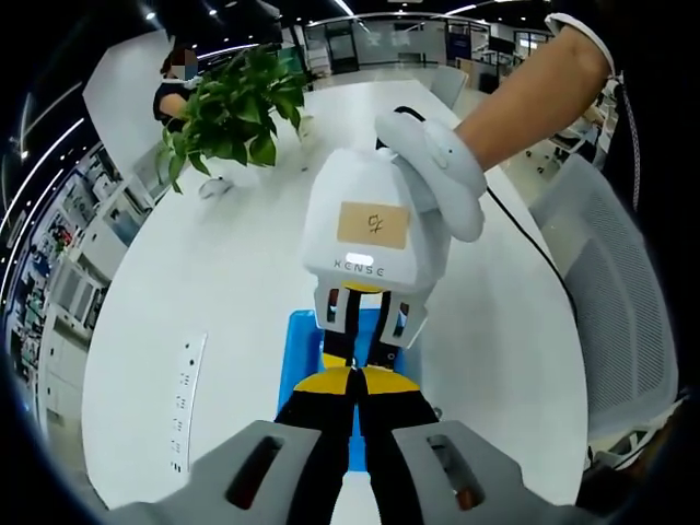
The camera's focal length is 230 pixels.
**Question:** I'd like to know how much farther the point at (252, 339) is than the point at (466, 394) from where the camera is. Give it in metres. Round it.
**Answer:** The distance from the camera to the point at (252, 339) exceeds that to the point at (466, 394) by 0.08 meters.

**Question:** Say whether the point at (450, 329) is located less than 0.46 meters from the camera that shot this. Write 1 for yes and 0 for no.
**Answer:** 1

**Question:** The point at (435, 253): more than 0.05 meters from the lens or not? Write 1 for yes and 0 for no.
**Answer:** 1

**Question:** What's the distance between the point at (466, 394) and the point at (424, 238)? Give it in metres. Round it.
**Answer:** The distance of the point at (466, 394) from the point at (424, 238) is about 0.22 meters.

